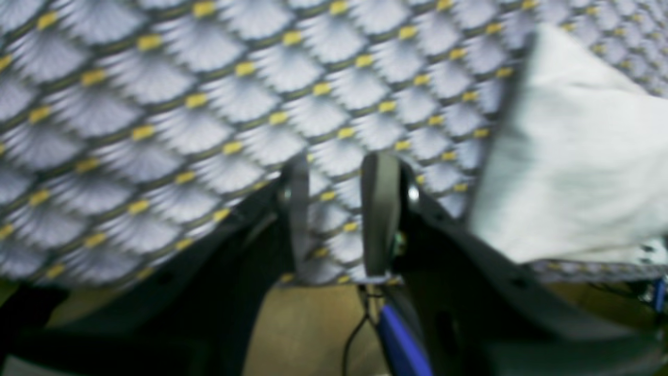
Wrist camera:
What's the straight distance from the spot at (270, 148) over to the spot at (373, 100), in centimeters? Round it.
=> About 6 cm.
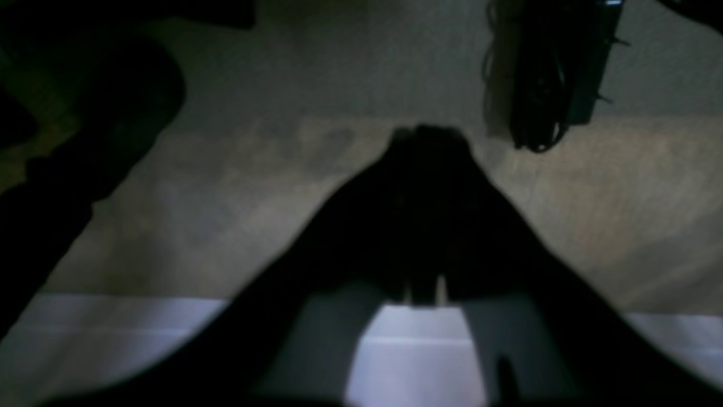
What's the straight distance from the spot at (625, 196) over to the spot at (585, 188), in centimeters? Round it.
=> About 8 cm.
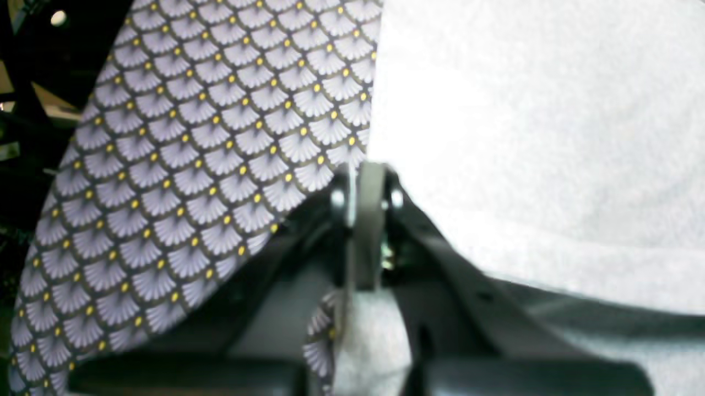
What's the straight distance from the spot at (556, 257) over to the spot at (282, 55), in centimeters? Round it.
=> About 26 cm.
